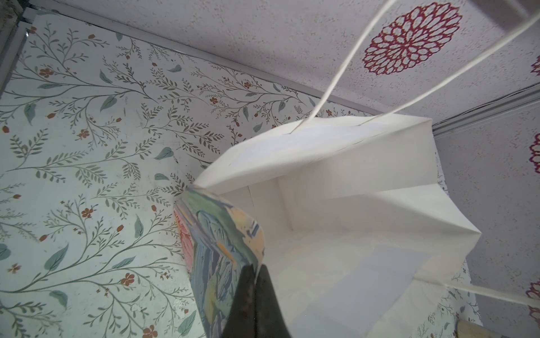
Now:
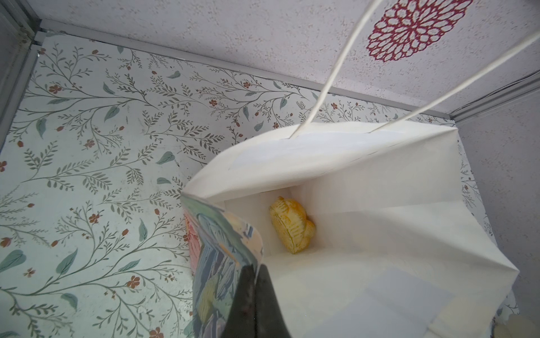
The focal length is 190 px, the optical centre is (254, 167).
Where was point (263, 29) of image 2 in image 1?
[267, 31]
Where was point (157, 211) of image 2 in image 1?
[154, 208]
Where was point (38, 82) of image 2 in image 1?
[27, 64]
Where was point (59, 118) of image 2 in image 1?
[51, 104]
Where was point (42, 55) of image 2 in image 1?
[32, 34]
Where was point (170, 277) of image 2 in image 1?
[166, 275]
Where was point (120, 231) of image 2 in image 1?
[115, 227]
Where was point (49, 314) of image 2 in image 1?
[36, 312]
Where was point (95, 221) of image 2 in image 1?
[88, 216]
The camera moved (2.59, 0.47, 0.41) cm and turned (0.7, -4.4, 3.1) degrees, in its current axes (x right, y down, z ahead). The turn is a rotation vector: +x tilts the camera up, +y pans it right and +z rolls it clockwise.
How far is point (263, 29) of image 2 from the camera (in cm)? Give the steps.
Match in image 1: (267, 31)
Lens distortion: small, but non-square pixels can throw off triangulation
Estimated depth ≈ 39.3 cm
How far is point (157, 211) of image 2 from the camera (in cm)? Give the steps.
Match in image 1: (154, 208)
Lens distortion: small
Corrected for the turn = (154, 208) rotated by (-0.7, 4.4, -3.1) degrees = (174, 214)
Shift in x = 174 − 157 = 17 px
Pixels from centre = 174 − 254 = -80 px
Depth = (focal length × move right − pixels from centre × move ahead) / shift = (190 × 2.59 − (-80) × 0.41) / 17 = (492.1 − (-32.8)) / 17 = 524.9 / 17 = 30.9 cm
